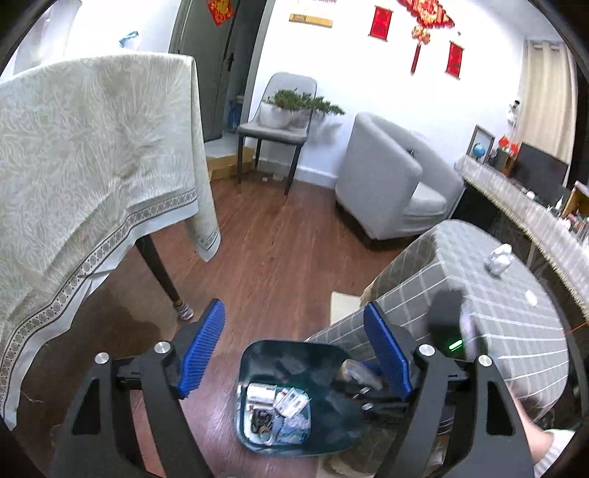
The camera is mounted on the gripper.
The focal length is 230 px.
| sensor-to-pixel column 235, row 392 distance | 528 mm |
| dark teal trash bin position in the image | column 294, row 349 |
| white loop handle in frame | no |
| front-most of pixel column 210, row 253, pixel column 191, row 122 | pixel column 191, row 122 |
